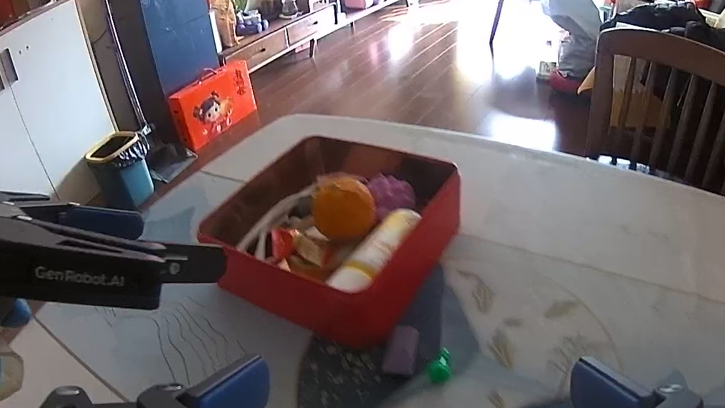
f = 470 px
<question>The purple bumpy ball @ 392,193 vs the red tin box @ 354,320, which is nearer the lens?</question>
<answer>The red tin box is nearer.</answer>
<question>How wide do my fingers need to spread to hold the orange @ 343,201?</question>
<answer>5.1 cm</answer>
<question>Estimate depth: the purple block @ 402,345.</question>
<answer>The depth is 33.7 cm.</answer>
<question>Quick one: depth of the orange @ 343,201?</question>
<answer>Roughly 36.7 cm from the viewpoint.</answer>
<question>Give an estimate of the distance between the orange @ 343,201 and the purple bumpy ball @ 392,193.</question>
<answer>That's roughly 6.1 cm.</answer>
